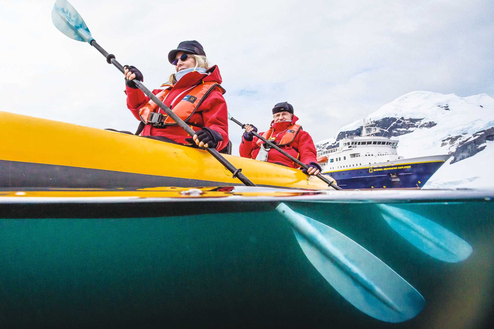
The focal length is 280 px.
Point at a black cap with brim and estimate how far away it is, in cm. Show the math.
Pixel: (186, 49)
Edges: (168, 54), (202, 46)
Apparent size = √((202 − 168)² + (54 − 46)²) = 35 px
Physical size ≈ 22.9 cm
Distance from the camera = focal length × physical size ÷ apparent size = 280 × 22.9 ÷ 35 = 183.2 cm
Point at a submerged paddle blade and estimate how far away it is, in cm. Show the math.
Pixel: (354, 271)
Edges: (276, 208), (412, 316)
Apparent size = √((412 − 276)² + (316 − 208)²) = 174 px
Physical size ≈ 43.1 cm
Distance from the camera = focal length × physical size ÷ apparent size = 280 × 43.1 ÷ 174 = 69.4 cm
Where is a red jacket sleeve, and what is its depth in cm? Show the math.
Pixel: (216, 116)
Edges: (211, 91), (222, 147)
Apparent size = √((222 − 211)² + (147 − 91)²) = 57 px
Physical size ≈ 31.7 cm
Distance from the camera = focal length × physical size ÷ apparent size = 280 × 31.7 ÷ 57 = 155.7 cm
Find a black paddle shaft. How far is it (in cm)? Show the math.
Pixel: (175, 117)
Edges: (91, 41), (254, 185)
Apparent size = √((254 − 91)² + (185 − 41)²) = 217 px
Physical size ≈ 108.2 cm
Distance from the camera = focal length × physical size ÷ apparent size = 280 × 108.2 ÷ 217 = 139.6 cm
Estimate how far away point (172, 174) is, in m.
1.152
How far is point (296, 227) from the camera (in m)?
0.704
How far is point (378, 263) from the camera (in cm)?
70.9
